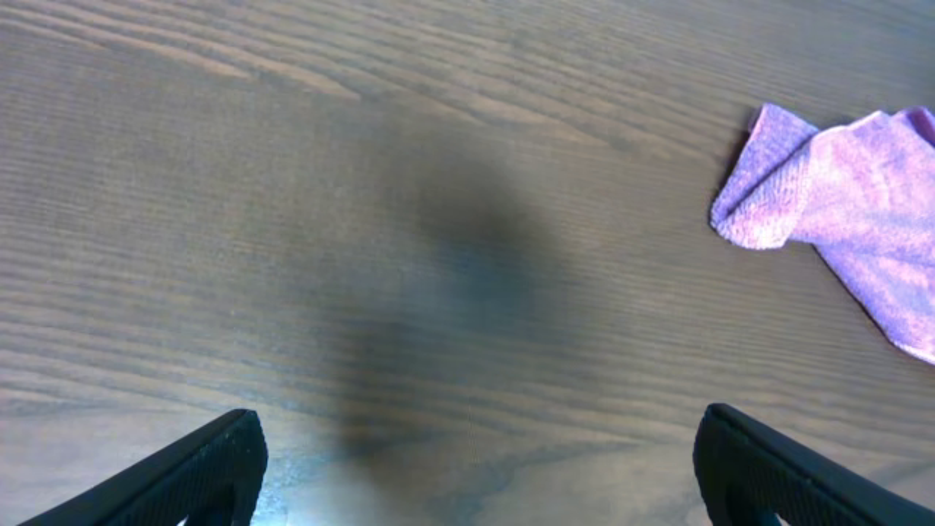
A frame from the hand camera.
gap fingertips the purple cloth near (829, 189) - 13.8 inches
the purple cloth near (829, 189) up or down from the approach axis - down
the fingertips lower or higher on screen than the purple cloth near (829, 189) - lower
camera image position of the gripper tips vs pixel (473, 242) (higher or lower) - lower
